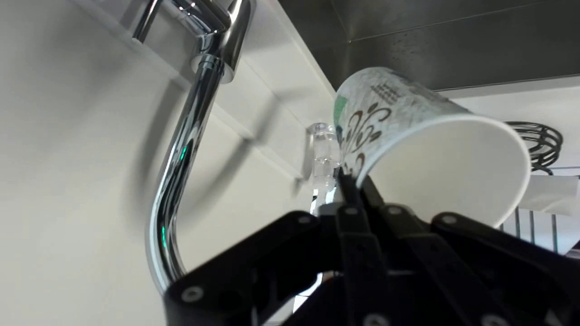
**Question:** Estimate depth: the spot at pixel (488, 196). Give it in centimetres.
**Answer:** 18.2 cm.

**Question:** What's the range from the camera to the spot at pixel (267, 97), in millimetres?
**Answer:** 594 mm.

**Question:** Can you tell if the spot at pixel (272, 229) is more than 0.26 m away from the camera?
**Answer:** No.

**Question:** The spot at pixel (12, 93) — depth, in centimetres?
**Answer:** 29.1 cm.

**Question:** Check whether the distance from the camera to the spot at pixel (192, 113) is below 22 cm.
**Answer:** No.

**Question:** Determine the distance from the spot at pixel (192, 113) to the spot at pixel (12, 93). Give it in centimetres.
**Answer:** 15.2 cm.

